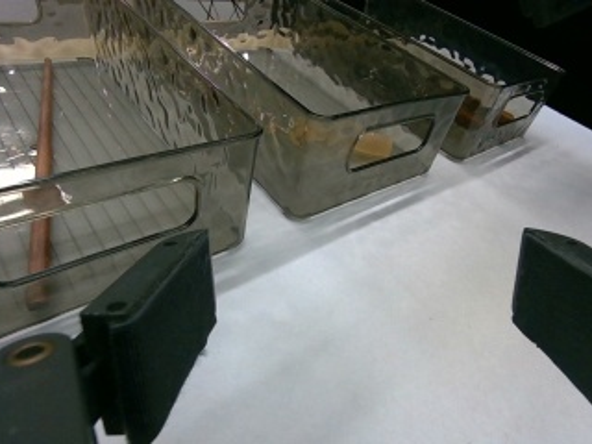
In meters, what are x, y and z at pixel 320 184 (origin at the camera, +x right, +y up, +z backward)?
(0.016, 0.024, -0.250)

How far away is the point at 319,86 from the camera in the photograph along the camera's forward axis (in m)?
0.424

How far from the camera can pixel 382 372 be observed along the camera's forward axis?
7.60 inches

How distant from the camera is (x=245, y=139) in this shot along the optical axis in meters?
0.184

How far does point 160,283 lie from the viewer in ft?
0.245

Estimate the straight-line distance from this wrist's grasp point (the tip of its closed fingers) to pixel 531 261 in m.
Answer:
0.042

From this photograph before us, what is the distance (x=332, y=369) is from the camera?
19.1cm

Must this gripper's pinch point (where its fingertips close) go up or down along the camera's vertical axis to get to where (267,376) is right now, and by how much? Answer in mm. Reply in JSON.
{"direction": "down", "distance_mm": 62}

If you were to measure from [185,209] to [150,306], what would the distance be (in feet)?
0.592

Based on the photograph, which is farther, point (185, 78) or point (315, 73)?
point (315, 73)

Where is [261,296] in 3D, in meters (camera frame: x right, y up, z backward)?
(-0.018, -0.040, -0.216)

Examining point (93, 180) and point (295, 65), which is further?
point (295, 65)

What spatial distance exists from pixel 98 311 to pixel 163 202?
196 millimetres

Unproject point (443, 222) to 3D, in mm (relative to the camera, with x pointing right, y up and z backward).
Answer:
(110, -1, -291)

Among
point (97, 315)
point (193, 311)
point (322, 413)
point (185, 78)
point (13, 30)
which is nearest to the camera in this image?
point (97, 315)

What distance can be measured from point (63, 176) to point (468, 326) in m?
0.209

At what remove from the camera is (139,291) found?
71 mm

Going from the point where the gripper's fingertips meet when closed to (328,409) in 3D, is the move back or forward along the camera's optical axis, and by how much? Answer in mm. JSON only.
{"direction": "forward", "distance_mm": 64}

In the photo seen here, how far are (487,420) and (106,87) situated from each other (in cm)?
35.6

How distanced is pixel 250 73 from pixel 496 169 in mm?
254

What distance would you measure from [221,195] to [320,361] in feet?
0.308

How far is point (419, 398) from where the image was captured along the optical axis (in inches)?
7.34

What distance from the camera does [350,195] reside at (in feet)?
0.918

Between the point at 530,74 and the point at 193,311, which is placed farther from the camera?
the point at 530,74

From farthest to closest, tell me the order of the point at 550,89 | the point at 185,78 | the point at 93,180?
1. the point at 550,89
2. the point at 185,78
3. the point at 93,180

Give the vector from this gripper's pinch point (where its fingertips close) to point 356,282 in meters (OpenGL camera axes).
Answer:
(0.016, -0.028, -0.122)

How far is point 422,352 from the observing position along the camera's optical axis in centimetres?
20.5
